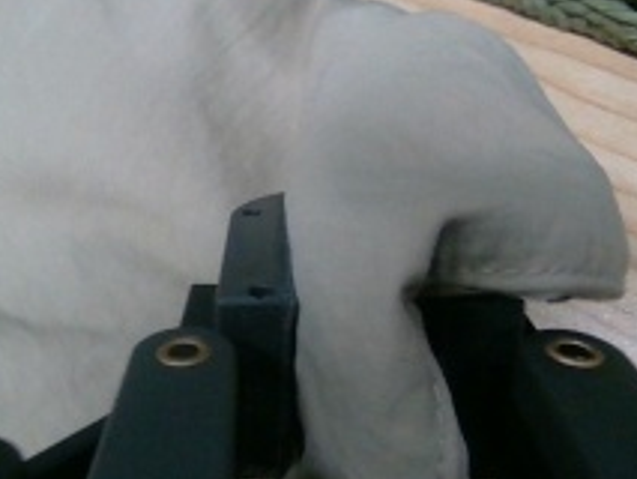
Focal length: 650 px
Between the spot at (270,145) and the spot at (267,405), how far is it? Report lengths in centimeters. 5.0 cm
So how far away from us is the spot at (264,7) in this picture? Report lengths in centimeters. 12.7 cm
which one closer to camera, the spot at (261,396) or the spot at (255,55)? the spot at (261,396)
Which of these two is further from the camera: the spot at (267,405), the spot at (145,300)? the spot at (145,300)
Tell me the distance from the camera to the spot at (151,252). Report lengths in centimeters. 11.1 cm
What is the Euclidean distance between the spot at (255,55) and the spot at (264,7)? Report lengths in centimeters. 1.3 cm
